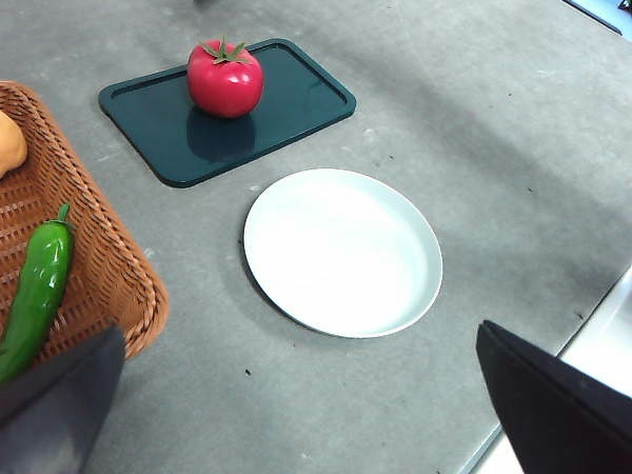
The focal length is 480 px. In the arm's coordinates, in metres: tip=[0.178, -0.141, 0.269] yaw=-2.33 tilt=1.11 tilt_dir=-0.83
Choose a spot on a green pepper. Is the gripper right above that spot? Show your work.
Green pepper: at (31, 294)
Going straight down, the gripper lands: below the picture
Offset right in the picture ≈ -0.168 m
Offset up in the picture ≈ 0.130 m
Picture right, in the arm's axes = (cos(yaw), sin(yaw)) = (cos(-2.33), sin(-2.33)) = (-0.688, -0.725)
Picture up, in the arm's axes = (-sin(yaw), cos(yaw)) = (0.725, -0.688)
Move = offset right * picture right + offset up * picture up = -0.168 * (-0.688, -0.725) + 0.130 * (0.725, -0.688) = (0.210, 0.032) m
New position = tip + move = (0.178, -0.141) + (0.210, 0.032) = (0.388, -0.109) m
Length of the move = sqrt(0.210^2 + 0.032^2) = 0.212 m
Lined up (within 0.02 m)? 0.212 >= 0.02, so no
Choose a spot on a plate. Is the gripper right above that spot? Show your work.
Plate: at (343, 252)
Going straight down, the gripper lands: below the picture
Offset right in the picture ≈ 0.070 m
Offset up in the picture ≈ 0.226 m
Picture right, in the arm's axes = (cos(yaw), sin(yaw)) = (cos(-2.33), sin(-2.33)) = (-0.688, -0.725)
Picture up, in the arm's axes = (-sin(yaw), cos(yaw)) = (0.725, -0.688)
Move = offset right * picture right + offset up * picture up = 0.070 * (-0.688, -0.725) + 0.226 * (0.725, -0.688) = (0.116, -0.206) m
New position = tip + move = (0.178, -0.141) + (0.116, -0.206) = (0.294, -0.347) m
Length of the move = sqrt(0.116^2 + (-0.206)^2) = 0.236 m
Lined up (within 0.02 m)? 0.236 >= 0.02, so no
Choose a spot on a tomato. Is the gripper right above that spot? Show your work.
Tomato: at (226, 77)
Going straight down, the gripper lands: below the picture
Offset right in the picture ≈ -0.058 m
Offset up in the picture ≈ 0.383 m
Picture right, in the arm's axes = (cos(yaw), sin(yaw)) = (cos(-2.33), sin(-2.33)) = (-0.688, -0.725)
Picture up, in the arm's axes = (-sin(yaw), cos(yaw)) = (0.725, -0.688)
Move = offset right * picture right + offset up * picture up = -0.058 * (-0.688, -0.725) + 0.383 * (0.725, -0.688) = (0.318, -0.221) m
New position = tip + move = (0.178, -0.141) + (0.318, -0.221) = (0.496, -0.362) m
Length of the move = sqrt(0.318^2 + (-0.221)^2) = 0.387 m
Lined up (within 0.02 m)? 0.387 >= 0.02, so no
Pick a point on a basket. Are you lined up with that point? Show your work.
Basket: at (105, 264)
Going straight down, the gripper lands: below the picture
Offset right in the picture ≈ -0.125 m
Offset up in the picture ≈ 0.159 m
Picture right, in the arm's axes = (cos(yaw), sin(yaw)) = (cos(-2.33), sin(-2.33)) = (-0.688, -0.725)
Picture up, in the arm's axes = (-sin(yaw), cos(yaw)) = (0.725, -0.688)
Move = offset right * picture right + offset up * picture up = -0.125 * (-0.688, -0.725) + 0.159 * (0.725, -0.688) = (0.201, -0.019) m
New position = tip + move = (0.178, -0.141) + (0.201, -0.019) = (0.379, -0.160) m
Length of the move = sqrt(0.201^2 + (-0.019)^2) = 0.202 m
Lined up (within 0.02 m)? 0.202 >= 0.02, so no
